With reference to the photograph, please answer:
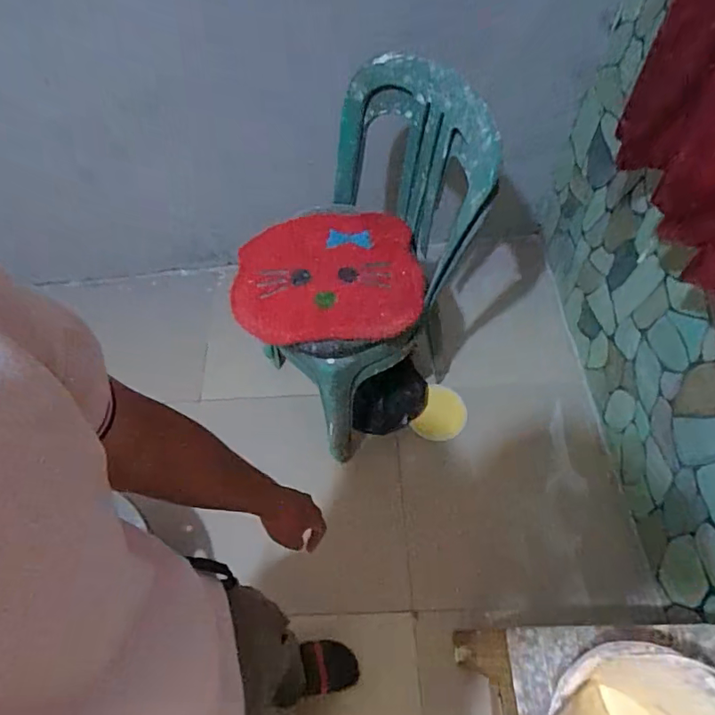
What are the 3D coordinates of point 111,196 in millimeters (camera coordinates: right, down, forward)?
(-731, -478, 1493)

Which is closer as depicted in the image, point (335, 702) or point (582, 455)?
point (335, 702)

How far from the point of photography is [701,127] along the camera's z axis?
0.893 meters

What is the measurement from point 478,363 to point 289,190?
2.865 ft

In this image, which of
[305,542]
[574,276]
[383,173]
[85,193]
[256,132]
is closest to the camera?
[305,542]

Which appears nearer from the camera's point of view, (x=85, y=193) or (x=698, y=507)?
(x=698, y=507)

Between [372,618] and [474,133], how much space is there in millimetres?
1135

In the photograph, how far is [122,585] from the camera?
27.1 centimetres

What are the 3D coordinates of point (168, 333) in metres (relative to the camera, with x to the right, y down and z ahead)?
(-0.682, -0.090, 1.841)

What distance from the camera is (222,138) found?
119.8 centimetres

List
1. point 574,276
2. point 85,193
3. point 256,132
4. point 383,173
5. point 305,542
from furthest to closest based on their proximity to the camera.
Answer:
point 574,276 → point 85,193 → point 383,173 → point 256,132 → point 305,542

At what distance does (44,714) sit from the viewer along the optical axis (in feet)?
0.690

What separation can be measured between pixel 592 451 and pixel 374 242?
91.6cm

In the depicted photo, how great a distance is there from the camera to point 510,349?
177.5 cm

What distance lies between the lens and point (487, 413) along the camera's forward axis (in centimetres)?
173.7

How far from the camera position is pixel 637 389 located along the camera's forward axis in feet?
4.621

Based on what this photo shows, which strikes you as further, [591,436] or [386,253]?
[591,436]

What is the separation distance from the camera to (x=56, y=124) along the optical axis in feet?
4.009

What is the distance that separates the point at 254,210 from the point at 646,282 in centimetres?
106.6

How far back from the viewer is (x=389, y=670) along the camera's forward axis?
1.278 metres

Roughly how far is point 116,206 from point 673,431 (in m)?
1.620

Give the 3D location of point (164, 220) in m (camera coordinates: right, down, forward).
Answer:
(-0.609, -0.433, 1.598)

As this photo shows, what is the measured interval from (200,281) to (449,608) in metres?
1.293
